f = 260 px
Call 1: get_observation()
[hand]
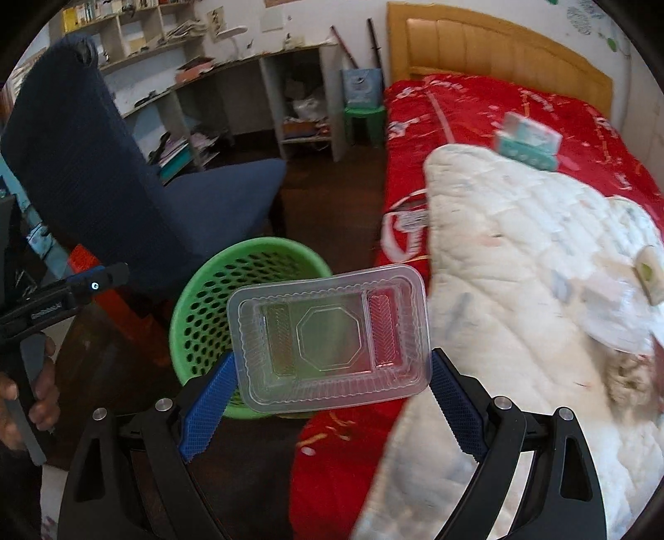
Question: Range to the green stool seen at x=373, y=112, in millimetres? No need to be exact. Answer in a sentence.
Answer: It's 1334 mm away.

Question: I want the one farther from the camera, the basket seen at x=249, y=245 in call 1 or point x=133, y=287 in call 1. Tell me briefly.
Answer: Point x=133, y=287 in call 1, I'd say.

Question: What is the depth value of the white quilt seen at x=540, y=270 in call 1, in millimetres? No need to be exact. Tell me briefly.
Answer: Looks like 201 mm.

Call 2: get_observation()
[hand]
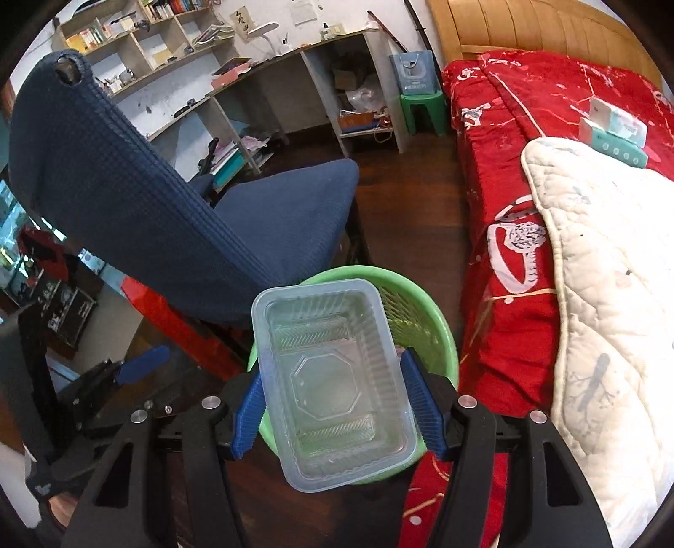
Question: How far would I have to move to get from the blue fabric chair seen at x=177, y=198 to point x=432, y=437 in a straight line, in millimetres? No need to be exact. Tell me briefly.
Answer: Best guess: 251 mm.

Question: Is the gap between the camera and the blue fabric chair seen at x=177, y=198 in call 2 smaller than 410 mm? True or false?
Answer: true

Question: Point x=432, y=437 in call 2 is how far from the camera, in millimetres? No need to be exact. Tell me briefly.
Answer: 68 mm or so.

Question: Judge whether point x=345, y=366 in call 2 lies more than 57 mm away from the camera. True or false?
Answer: true

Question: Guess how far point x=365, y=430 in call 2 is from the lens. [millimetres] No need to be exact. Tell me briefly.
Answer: Looks like 120 mm.

